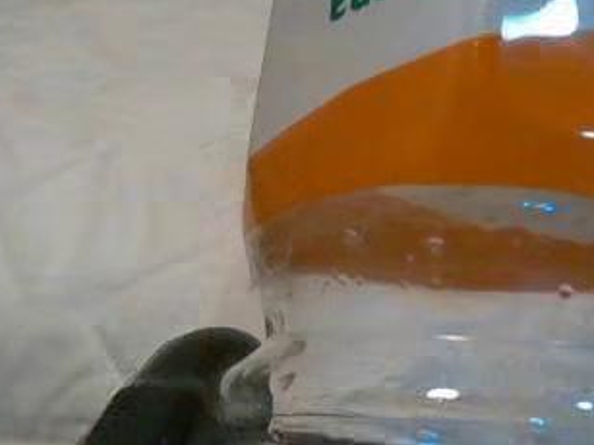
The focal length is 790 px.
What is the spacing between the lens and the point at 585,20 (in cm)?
7.3

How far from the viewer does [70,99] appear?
0.524m

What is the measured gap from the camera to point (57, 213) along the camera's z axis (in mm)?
415

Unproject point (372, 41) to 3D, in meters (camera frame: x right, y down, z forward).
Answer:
(0.008, -0.018, 0.079)

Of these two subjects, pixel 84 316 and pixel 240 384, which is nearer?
pixel 240 384

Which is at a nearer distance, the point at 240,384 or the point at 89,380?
the point at 240,384

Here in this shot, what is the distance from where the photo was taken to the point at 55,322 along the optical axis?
35.9 centimetres

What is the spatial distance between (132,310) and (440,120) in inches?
11.53

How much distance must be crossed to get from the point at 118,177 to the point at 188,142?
0.046 m

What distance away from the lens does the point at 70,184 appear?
43.5 cm

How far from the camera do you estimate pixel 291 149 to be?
3.31 inches

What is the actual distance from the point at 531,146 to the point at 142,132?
41.7cm

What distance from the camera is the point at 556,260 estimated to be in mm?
72

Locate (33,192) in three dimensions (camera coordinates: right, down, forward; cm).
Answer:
(-13.7, -1.5, 43.5)

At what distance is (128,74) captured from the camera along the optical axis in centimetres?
54.9

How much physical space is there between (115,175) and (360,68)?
36.9cm

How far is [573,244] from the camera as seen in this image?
7.1 cm

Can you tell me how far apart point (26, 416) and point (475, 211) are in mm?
315

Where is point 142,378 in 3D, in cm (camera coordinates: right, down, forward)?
(-1.6, 1.6, 8.3)

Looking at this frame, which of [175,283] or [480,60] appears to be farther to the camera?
[175,283]

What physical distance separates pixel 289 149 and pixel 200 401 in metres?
0.028
